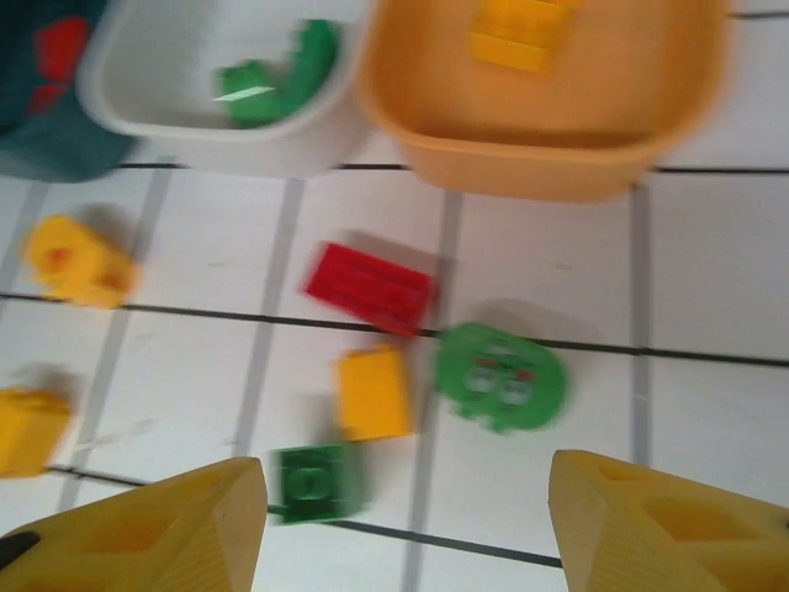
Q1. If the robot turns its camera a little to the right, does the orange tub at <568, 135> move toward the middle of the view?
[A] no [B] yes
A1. B

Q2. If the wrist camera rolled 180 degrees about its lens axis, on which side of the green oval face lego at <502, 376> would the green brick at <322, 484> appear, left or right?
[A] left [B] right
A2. B

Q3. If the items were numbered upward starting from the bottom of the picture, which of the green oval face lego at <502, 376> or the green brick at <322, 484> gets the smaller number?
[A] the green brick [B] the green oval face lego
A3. A

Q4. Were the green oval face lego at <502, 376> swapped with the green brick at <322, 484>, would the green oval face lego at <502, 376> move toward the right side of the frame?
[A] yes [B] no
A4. B

